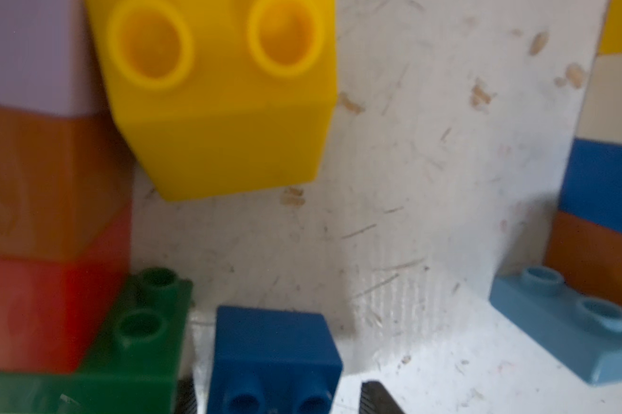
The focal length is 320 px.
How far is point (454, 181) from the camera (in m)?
0.085
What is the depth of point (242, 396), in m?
0.073
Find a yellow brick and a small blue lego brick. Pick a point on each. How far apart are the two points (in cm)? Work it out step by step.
Yellow brick: at (218, 46), depth ≈ 4.2 cm
Small blue lego brick: at (581, 326), depth ≈ 7.7 cm
Offset across the image ≈ 9.3 cm
Depth offset = 7.7 − 4.2 = 3.5 cm
Straight-line distance = √(offset across the image² + depth offset²) = √(9.3² + 3.5²) = 9.9 cm
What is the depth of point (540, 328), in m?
0.084
